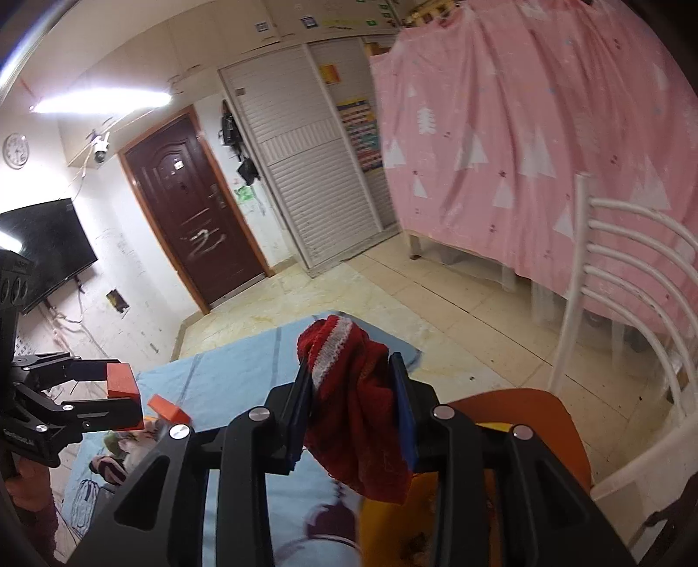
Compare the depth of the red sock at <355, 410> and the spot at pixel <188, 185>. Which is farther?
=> The spot at pixel <188, 185>
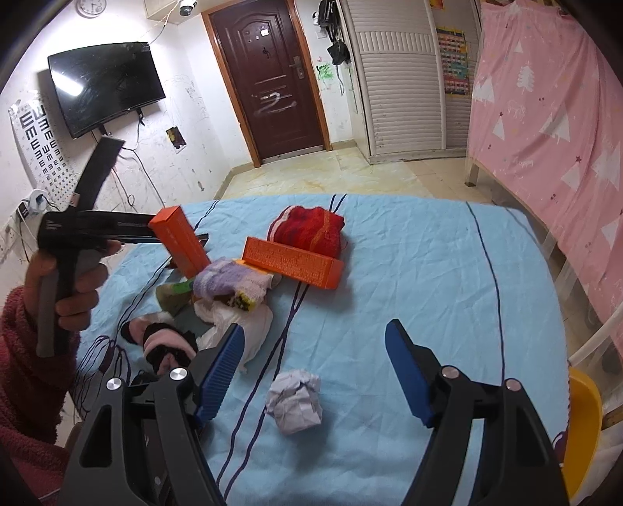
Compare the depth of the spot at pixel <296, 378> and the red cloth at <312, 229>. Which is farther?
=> The red cloth at <312, 229>
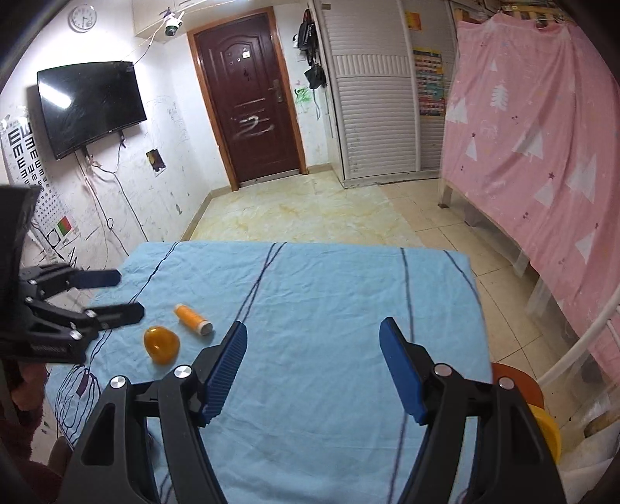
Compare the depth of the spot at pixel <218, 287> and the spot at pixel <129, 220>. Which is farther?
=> The spot at pixel <129, 220>
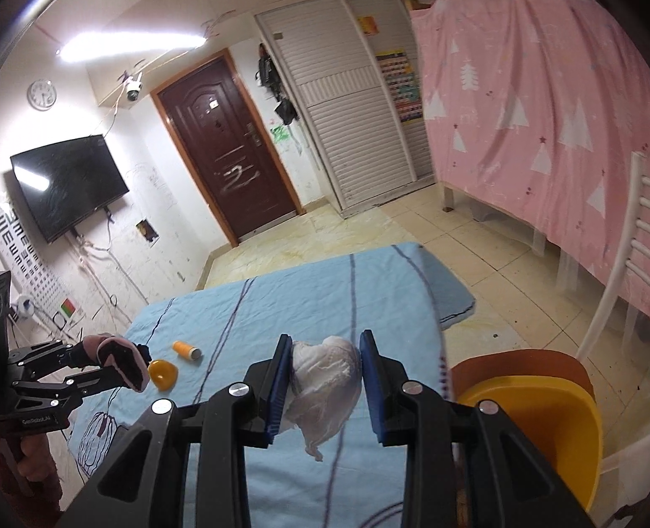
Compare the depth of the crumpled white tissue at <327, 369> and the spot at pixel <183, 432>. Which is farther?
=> The crumpled white tissue at <327, 369>
